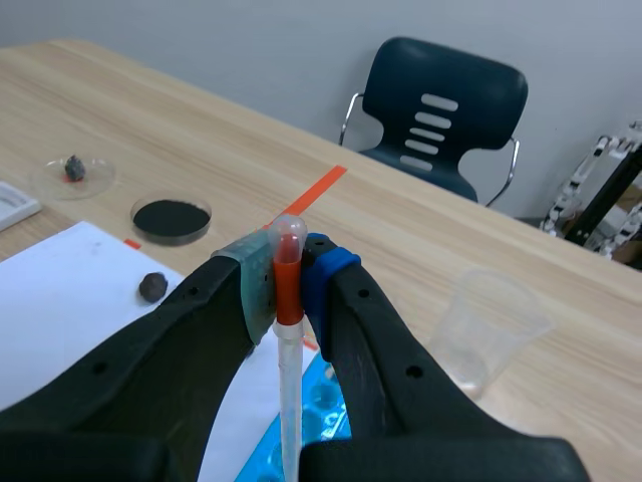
(1) which one closer to camera, the pipette at (289, 392) or the spot at pixel (133, 297)?
Solution: The pipette at (289, 392).
(2) Tell me the distance from the camera to the spot at pixel (357, 414). No need to be exact. Write numbers in words.
Solution: Eight centimetres.
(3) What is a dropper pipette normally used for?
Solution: It is used to draw up and transfer small amounts of liquid.
(4) What is the distance between the pipette at (289, 392) and the spot at pixel (322, 383), measured point to point? No need to be exact. Write numbers in words.
Solution: Twenty-one centimetres.
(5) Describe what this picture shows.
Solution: A robot gripper holds a small tube-like item with a reddish-orange section above a wooden table with paper, dark lumps, shallow round dishes and a clear cup, with a chair behind it.
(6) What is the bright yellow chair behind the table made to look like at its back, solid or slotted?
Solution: The chair is dark blue-green rather than bright yellow, and its back has slots.
(7) which of the spot at pixel (322, 383) and the spot at pixel (607, 282) does the camera see from farther away
Solution: The spot at pixel (607, 282).
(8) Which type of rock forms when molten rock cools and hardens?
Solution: Igneous rock forms when molten rock cools and hardens.
